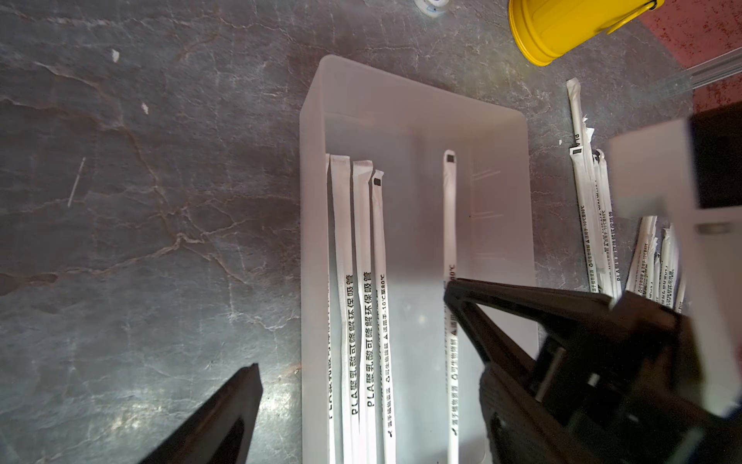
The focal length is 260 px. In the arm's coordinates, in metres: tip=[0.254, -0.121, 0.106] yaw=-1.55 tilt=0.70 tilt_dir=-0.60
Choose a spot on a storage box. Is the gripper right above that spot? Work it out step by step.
Storage box: pixel (392, 121)
Where the gripper would land: (310, 321)
Error right in the picture: about 0.068 m
Error up in the picture: about 0.146 m
Picture right, in the arm's axes = (cos(yaw), sin(yaw)) = (cos(-1.55), sin(-1.55)) = (0.021, -1.000)
Picture up, in the arm's axes = (-sin(yaw), cos(yaw)) = (1.000, 0.021)
Move = error right * picture right + error up * picture up = 0.068 * (0.021, -1.000) + 0.146 * (1.000, 0.021) = (0.147, -0.065) m
Target = tip + move = (0.254, -0.121) + (0.147, -0.065) = (0.401, -0.186) m
Length of the move = sqrt(0.147^2 + (-0.065)^2) = 0.161 m
Lined up (within 0.02 m)? 0.161 >= 0.02, so no
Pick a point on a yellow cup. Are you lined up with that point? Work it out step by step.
Yellow cup: pixel (550, 24)
Where the gripper would land: (310, 321)
Error right in the picture: about 0.247 m
Error up in the picture: about 0.270 m
Picture right, in the arm's axes = (cos(yaw), sin(yaw)) = (cos(-1.55), sin(-1.55)) = (0.021, -1.000)
Picture up, in the arm's axes = (-sin(yaw), cos(yaw)) = (1.000, 0.021)
Move = error right * picture right + error up * picture up = 0.247 * (0.021, -1.000) + 0.270 * (1.000, 0.021) = (0.275, -0.241) m
Target = tip + move = (0.254, -0.121) + (0.275, -0.241) = (0.529, -0.362) m
Length of the move = sqrt(0.275^2 + (-0.241)^2) = 0.366 m
Lined up (within 0.02 m)? 0.366 >= 0.02, so no
